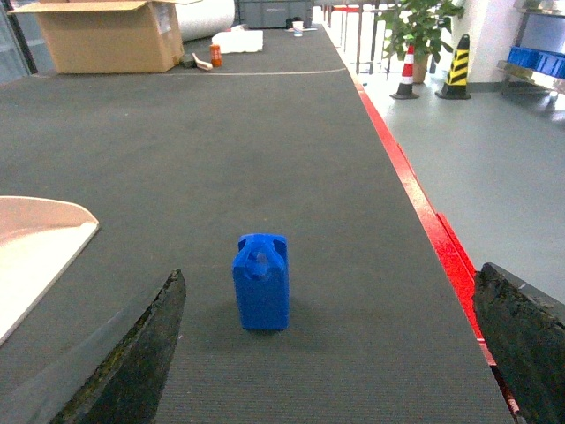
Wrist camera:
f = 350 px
Let me know the depth of the spot at (x=344, y=224).
A) 105.5 cm
B) 48.8 cm
C) 228.0 cm
B
Is the separation between the spot at (x=199, y=67) and the camera under 70 cm?
A) No
B) Yes
A
closer one? the spot at (x=433, y=240) / the spot at (x=174, y=75)
A) the spot at (x=174, y=75)
B) the spot at (x=433, y=240)
B
Which is at less depth: the spot at (x=308, y=405) or the spot at (x=118, y=259)?
A) the spot at (x=118, y=259)
B) the spot at (x=308, y=405)
B
